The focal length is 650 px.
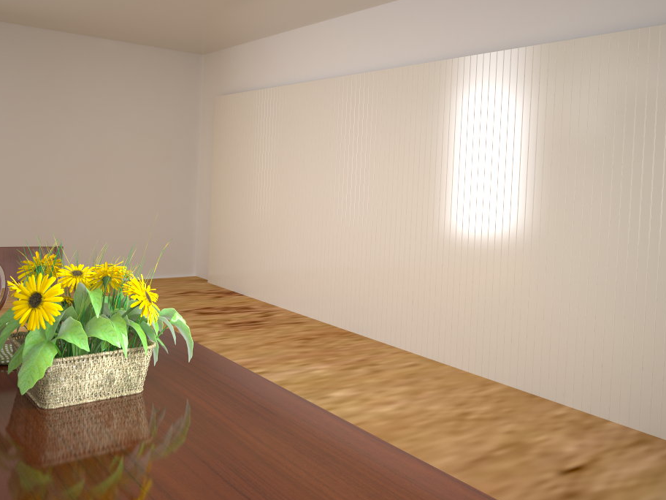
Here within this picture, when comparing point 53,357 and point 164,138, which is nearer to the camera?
point 53,357

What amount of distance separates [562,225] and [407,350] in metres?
1.48

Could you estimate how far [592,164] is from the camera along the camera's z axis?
10.9ft

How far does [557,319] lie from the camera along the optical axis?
352 cm

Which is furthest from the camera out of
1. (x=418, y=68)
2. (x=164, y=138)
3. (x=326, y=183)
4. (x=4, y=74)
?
(x=164, y=138)

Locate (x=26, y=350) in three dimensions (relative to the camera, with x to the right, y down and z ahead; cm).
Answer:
(-48, 16, 103)

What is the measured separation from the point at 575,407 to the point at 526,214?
3.45 feet

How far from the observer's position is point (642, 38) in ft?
10.0

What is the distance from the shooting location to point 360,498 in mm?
817

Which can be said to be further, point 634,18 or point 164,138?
point 164,138

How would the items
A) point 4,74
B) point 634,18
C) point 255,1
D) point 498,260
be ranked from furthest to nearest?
1. point 4,74
2. point 255,1
3. point 498,260
4. point 634,18

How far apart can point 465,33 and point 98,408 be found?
3593 mm

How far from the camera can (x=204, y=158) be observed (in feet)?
23.0

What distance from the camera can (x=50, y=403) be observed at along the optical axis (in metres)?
1.06

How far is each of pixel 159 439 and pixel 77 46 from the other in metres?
6.14

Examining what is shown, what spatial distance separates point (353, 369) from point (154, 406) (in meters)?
2.97

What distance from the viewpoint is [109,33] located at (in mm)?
6066

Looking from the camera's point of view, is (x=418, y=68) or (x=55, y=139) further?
(x=55, y=139)

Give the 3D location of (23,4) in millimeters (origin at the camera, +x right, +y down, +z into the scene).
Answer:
(-2514, -1988, 5086)

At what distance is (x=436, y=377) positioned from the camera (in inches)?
154

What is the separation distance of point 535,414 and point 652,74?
178 cm

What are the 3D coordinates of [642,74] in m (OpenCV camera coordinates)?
(1.50, -0.85, 3.07)

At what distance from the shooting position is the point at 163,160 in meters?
6.87
